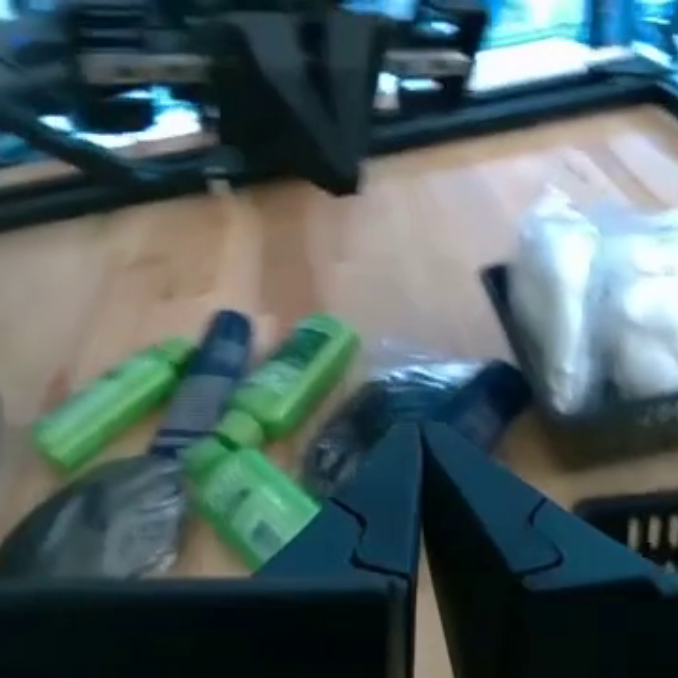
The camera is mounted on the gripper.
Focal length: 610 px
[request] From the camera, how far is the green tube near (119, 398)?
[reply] That's 33.9 centimetres.
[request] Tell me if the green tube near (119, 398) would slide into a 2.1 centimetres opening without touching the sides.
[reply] No
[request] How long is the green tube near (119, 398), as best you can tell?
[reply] Estimated 9.8 centimetres.
